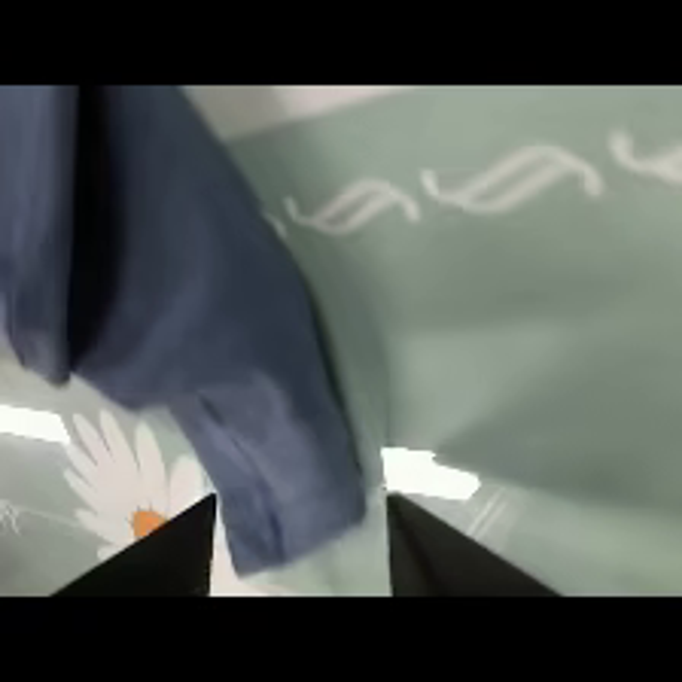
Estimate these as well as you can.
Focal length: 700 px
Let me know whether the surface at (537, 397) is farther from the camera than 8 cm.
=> yes
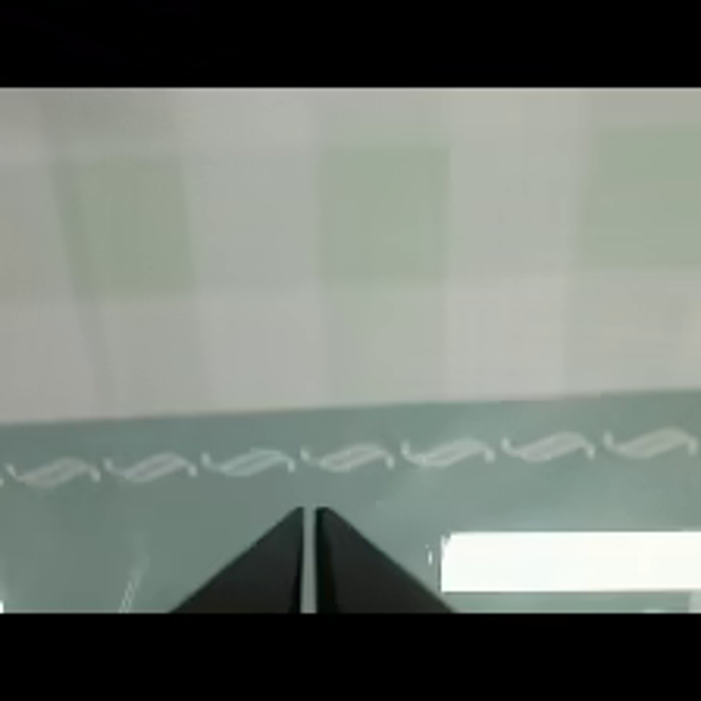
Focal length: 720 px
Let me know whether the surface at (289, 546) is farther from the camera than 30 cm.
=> no
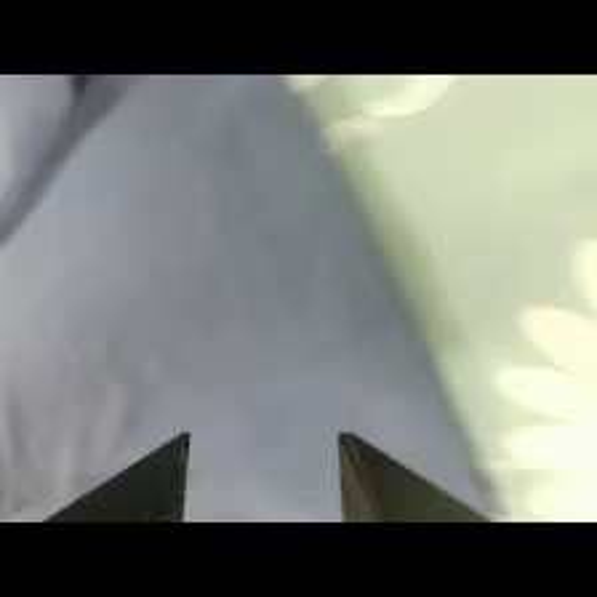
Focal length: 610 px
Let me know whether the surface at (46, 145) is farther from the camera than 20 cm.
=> yes
